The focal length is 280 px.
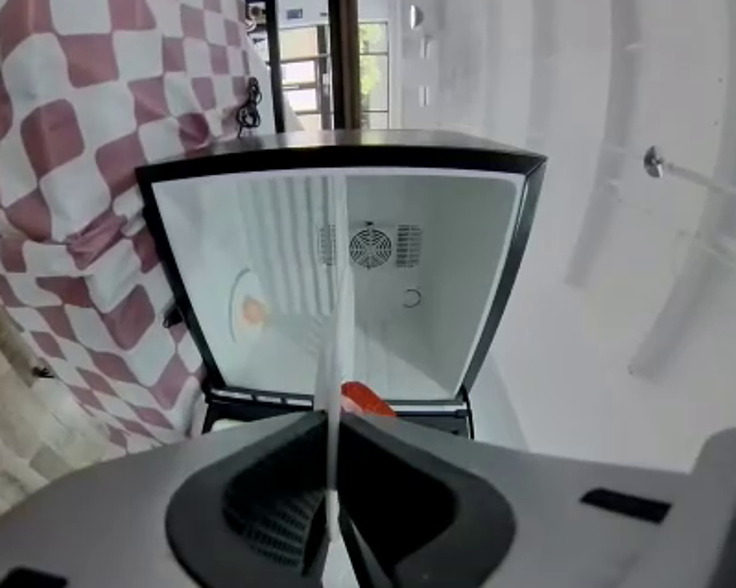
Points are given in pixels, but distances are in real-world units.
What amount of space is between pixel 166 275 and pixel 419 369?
17.92 inches

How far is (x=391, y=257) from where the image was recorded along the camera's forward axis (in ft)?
1.794

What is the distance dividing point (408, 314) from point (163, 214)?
1.674ft

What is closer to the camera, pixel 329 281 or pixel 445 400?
pixel 445 400

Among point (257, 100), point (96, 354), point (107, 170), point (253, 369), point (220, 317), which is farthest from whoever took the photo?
point (257, 100)

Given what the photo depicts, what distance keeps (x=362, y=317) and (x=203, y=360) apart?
1.122ft

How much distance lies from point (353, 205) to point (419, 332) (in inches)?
11.70

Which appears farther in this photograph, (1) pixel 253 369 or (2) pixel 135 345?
(1) pixel 253 369

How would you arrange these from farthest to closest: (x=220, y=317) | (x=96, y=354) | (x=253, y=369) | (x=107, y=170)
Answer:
1. (x=253, y=369)
2. (x=220, y=317)
3. (x=96, y=354)
4. (x=107, y=170)

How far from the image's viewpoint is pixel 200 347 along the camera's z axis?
0.410 metres

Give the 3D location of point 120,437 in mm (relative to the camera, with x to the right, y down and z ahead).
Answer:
(-590, 367, 485)

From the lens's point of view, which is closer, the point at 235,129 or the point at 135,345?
the point at 135,345

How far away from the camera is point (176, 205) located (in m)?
0.286

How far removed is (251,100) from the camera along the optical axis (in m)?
0.565

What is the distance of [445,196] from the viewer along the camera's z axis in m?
0.472

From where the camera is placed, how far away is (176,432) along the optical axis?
381mm

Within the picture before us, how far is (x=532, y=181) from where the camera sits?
26.4 centimetres

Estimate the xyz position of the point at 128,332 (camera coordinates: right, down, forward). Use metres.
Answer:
(-0.298, 0.053, 0.274)

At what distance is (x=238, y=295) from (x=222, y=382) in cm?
16.5

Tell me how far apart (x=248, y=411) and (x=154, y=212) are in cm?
35.5

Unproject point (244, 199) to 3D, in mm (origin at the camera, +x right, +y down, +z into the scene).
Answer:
(-226, -175, 465)

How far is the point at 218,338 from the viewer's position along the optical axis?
42.1 cm

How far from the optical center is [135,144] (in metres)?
0.250
